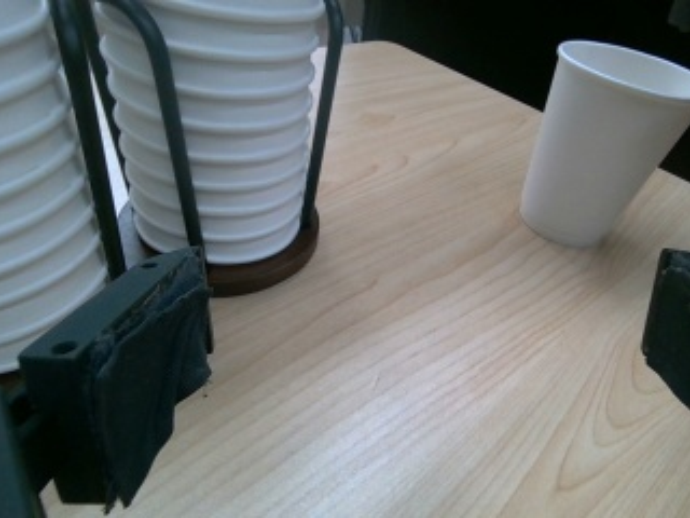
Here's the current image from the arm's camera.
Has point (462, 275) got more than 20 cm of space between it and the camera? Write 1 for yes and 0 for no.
1
